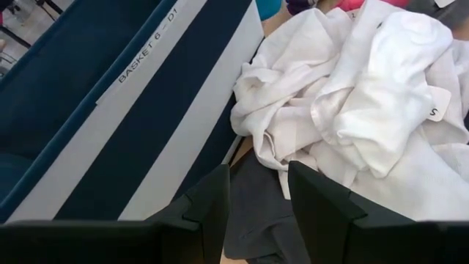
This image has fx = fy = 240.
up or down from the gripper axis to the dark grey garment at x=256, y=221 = down
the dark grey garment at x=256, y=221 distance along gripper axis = 14.8 cm
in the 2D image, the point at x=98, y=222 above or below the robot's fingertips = below
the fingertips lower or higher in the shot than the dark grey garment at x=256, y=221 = higher
